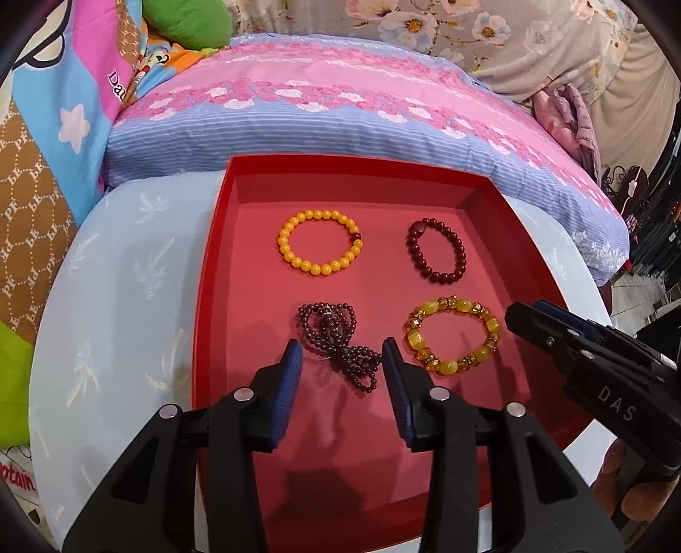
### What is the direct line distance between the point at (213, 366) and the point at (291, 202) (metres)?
0.152

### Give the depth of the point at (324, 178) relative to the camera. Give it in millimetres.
205

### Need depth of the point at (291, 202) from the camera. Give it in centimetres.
21.8

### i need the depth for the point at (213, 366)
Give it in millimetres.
116

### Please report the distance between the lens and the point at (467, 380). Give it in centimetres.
15.6

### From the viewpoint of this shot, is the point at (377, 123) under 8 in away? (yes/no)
no

